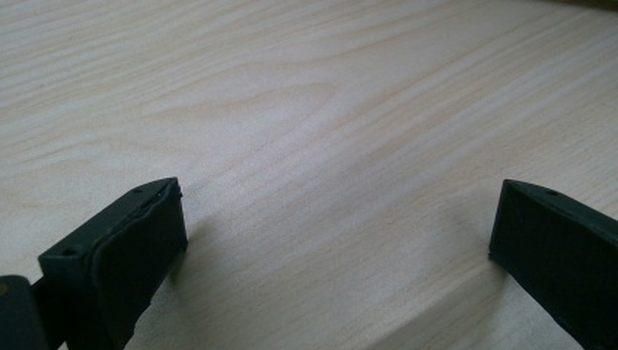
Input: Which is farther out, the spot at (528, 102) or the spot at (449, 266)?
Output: The spot at (528, 102)
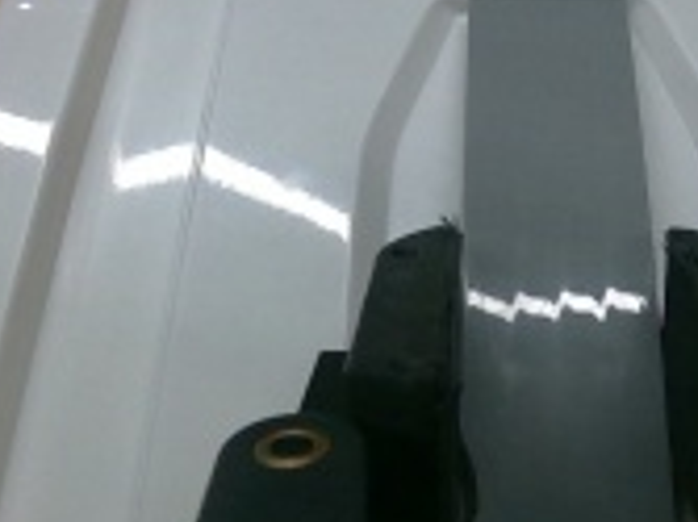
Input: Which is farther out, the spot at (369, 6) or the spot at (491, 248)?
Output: The spot at (369, 6)
